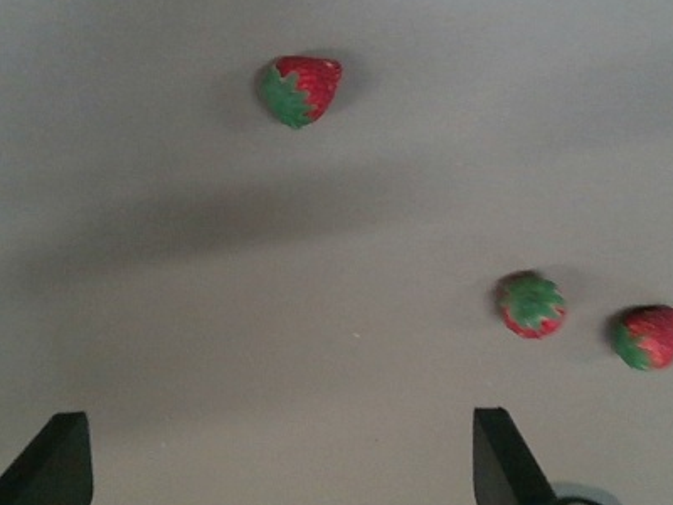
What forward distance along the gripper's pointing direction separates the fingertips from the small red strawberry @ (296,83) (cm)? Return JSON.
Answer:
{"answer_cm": 13.3}
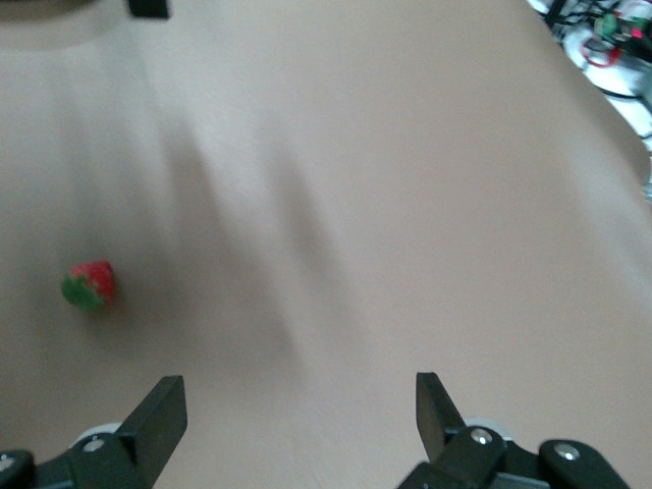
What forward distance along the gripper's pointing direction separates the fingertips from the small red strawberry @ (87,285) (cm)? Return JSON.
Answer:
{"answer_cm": 10.6}
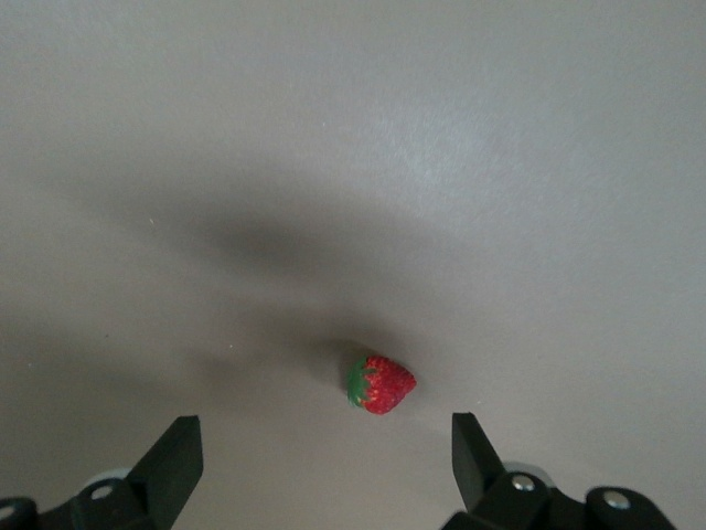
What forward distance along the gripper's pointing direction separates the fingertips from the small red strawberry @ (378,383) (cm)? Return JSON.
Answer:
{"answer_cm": 6.3}
